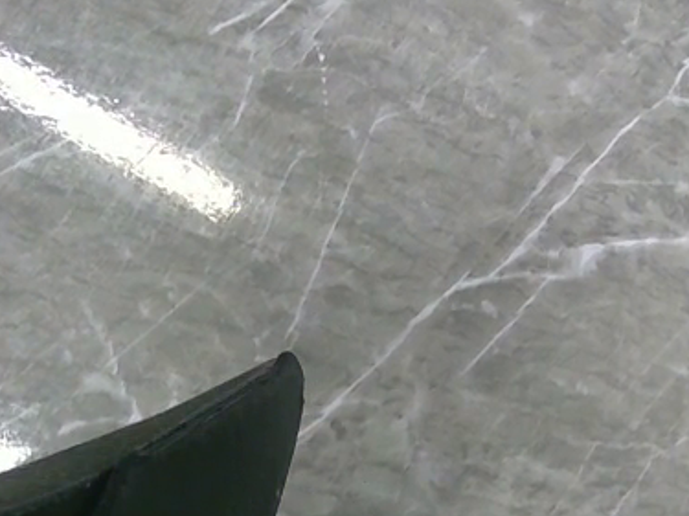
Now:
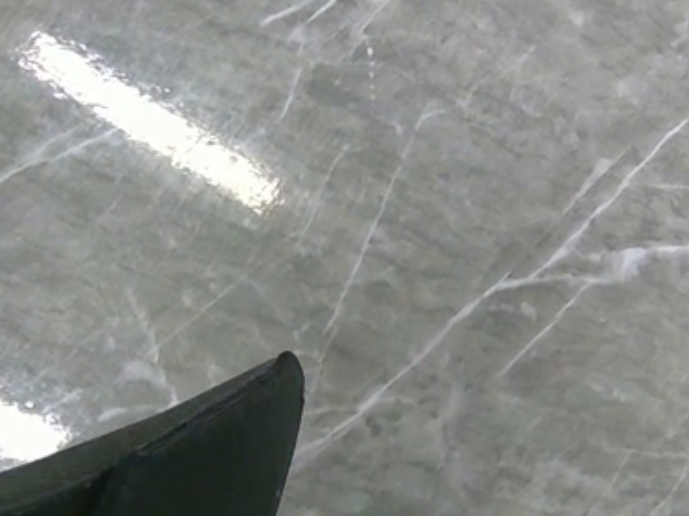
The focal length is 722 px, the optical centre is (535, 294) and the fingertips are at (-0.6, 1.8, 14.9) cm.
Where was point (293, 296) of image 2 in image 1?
[253, 303]
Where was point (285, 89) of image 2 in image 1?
[237, 96]
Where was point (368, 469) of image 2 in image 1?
[334, 471]
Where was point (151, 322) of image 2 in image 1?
[108, 333]
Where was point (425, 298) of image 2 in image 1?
[386, 300]
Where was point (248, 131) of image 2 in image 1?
[201, 139]
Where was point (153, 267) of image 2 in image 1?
[109, 278]
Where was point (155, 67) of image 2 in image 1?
[103, 77]
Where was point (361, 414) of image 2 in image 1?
[325, 417]
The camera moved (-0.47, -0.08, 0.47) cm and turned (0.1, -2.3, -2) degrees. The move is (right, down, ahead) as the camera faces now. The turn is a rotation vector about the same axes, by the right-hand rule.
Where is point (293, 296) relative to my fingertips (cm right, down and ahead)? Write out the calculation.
Same point in image 1: (253, 303)
Lens distortion: small
Without the rotation = (253, 303) rotated by (-0.1, 2.3, 2) degrees = (286, 295)
Disparity in x = 286 - 293 = -7 px, too small to triangulate
Depth by eye ~ 26.4 cm
Right of the camera = (x - centre x) * depth / focal length = (293 - 535) * 26.4 / 722 = -8.8 cm
Down from the camera = (y - centre y) * depth / focal length = (296 - 294) * 26.4 / 722 = 0.1 cm
Offset = (right, down, depth) - fingertips = (-8.8, 0.1, 26.4) - (-0.6, 1.8, 14.9) = (-8.2, -1.7, 11.5) cm
Between the fingers? no
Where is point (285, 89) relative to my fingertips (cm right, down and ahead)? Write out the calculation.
Same point in image 1: (237, 96)
Lens distortion: small
Without the rotation = (237, 96) rotated by (-0.1, 2.3, 2) degrees = (277, 91)
Disparity in x = 277 - 285 = -8 px, too small to triangulate
Depth by eye ~ 26.2 cm
Right of the camera = (x - centre x) * depth / focal length = (285 - 535) * 26.2 / 722 = -9.1 cm
Down from the camera = (y - centre y) * depth / focal length = (89 - 294) * 26.2 / 722 = -7.4 cm
Offset = (right, down, depth) - fingertips = (-9.1, -7.4, 26.2) - (-0.6, 1.8, 14.9) = (-8.5, -9.2, 11.3) cm
Between the fingers? no
